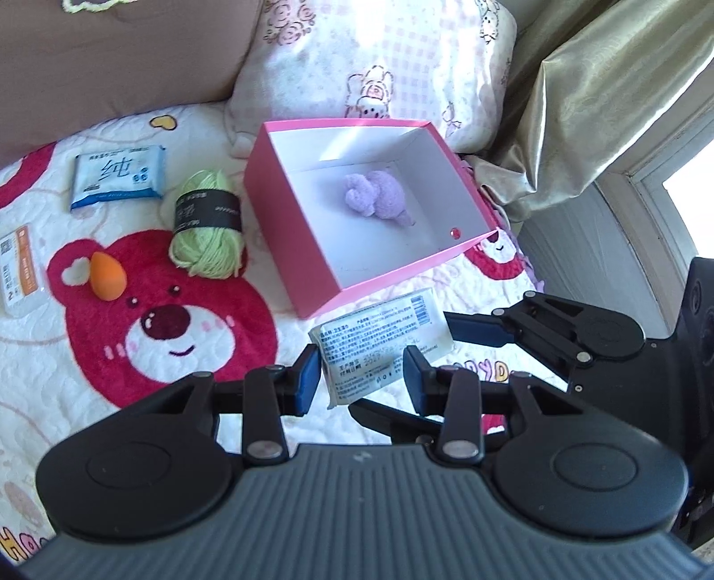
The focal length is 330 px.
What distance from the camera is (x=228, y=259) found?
1.033 ft

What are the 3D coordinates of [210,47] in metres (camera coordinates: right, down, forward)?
(-0.187, -0.285, 0.316)

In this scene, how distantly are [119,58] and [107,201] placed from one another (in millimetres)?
172

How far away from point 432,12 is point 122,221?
21.98 inches

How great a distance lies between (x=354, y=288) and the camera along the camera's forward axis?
0.31 metres

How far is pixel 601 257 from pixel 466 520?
3.447 feet

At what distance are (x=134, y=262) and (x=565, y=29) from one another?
1.05 m

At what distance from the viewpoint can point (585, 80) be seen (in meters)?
0.51

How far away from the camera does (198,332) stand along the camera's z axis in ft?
1.02

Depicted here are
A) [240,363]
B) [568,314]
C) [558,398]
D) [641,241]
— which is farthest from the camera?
[641,241]

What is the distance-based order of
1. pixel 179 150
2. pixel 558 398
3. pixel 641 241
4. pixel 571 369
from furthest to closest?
pixel 641 241 > pixel 179 150 > pixel 571 369 > pixel 558 398

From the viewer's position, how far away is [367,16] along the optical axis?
378 mm

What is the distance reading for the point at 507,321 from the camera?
17.5 centimetres

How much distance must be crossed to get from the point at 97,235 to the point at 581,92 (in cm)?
89.9

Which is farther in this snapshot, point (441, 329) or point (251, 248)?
point (251, 248)

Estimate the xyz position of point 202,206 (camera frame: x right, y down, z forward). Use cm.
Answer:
(-15.3, -6.6, 29.7)

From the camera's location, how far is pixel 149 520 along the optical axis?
0.04 m

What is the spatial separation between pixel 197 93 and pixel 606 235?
104.9cm

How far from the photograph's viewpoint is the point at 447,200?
50.3cm

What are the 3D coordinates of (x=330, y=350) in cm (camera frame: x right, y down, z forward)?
(-1.3, 3.5, 14.9)

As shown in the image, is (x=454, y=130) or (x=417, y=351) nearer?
(x=417, y=351)

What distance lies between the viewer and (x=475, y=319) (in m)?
0.18

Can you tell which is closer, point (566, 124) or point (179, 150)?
point (179, 150)
